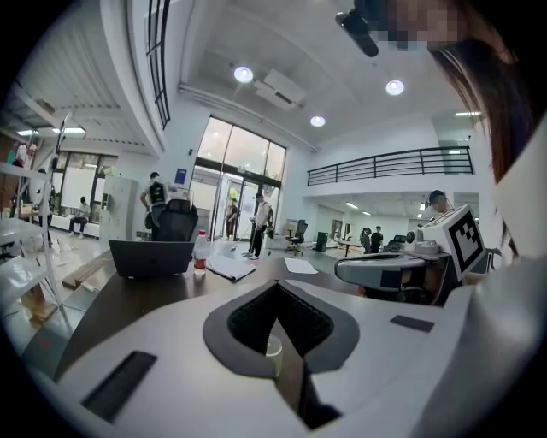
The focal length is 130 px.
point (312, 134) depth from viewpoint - 5.00 metres.
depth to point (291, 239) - 4.20 metres.
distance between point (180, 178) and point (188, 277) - 3.69 metres.
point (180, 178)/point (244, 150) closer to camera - Point (180, 178).
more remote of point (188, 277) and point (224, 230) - Point (224, 230).
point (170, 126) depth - 2.64 metres.
